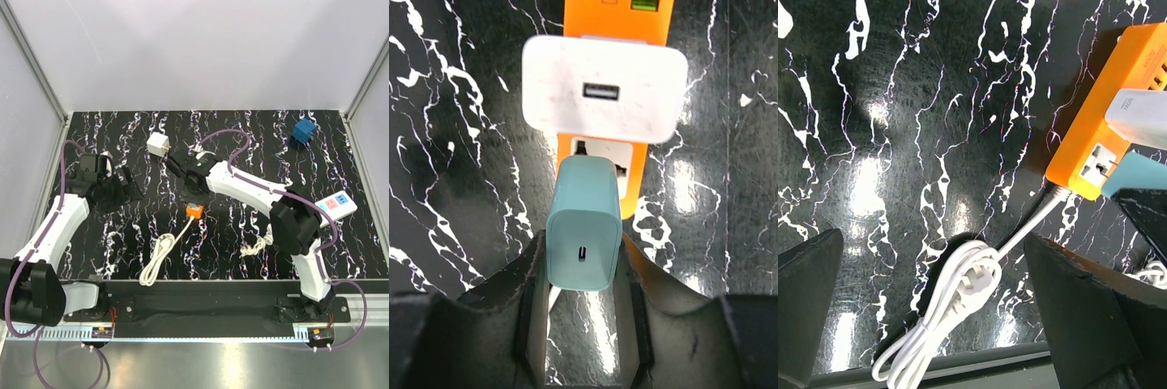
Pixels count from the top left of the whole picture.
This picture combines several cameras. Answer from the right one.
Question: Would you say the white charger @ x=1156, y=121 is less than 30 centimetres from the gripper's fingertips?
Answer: Yes

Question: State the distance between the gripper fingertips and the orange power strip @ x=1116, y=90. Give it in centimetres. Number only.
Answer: 22.8

